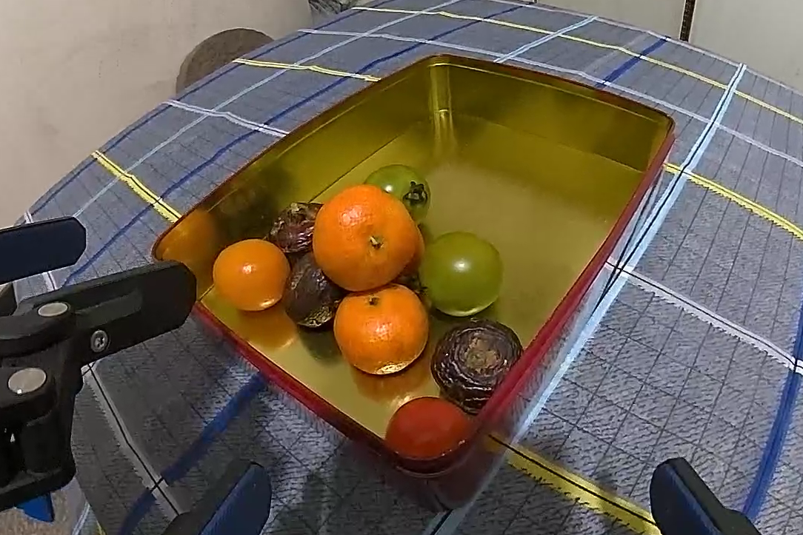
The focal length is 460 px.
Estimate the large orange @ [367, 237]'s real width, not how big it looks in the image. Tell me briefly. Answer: Roughly 3.9 cm.
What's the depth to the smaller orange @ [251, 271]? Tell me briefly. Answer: Maybe 19.3 cm.
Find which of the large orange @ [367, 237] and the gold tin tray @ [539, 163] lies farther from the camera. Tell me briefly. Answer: I'd go with the gold tin tray.
